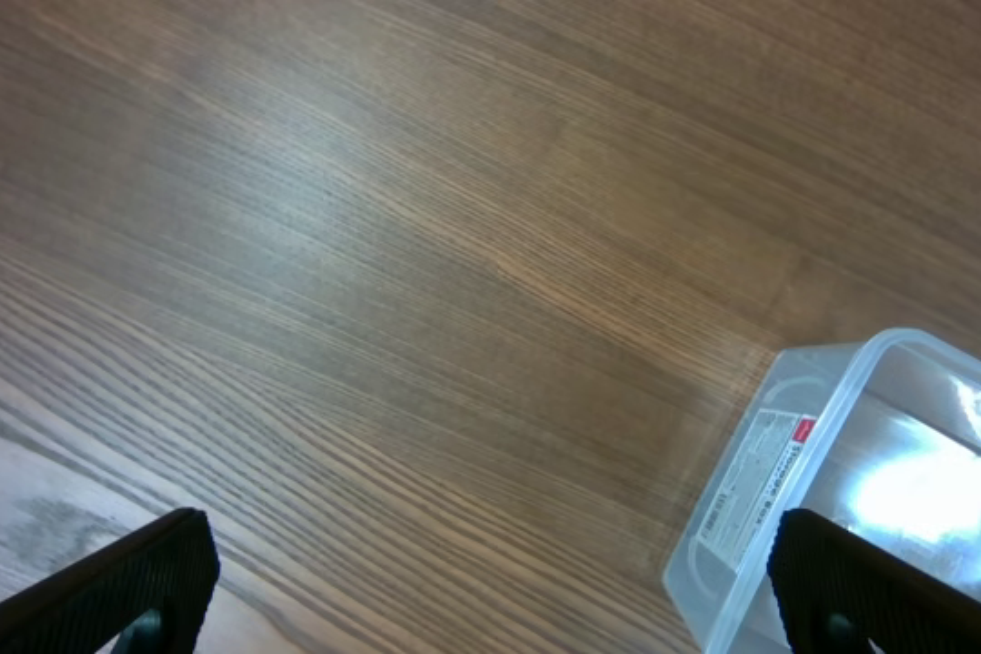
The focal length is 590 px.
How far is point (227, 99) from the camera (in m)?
0.342
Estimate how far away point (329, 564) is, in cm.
34.1
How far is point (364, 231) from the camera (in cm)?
34.4
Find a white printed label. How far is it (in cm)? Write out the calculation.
Location: (771, 447)
Edges: (715, 552), (788, 413)
Span in pixels = √((788 − 715)² + (552 − 413)²) = 157 px
Actual span ≈ 8.0 cm
Depth = focal length × actual span ÷ span in pixels = 590 × 8.0 ÷ 157 = 30.1 cm
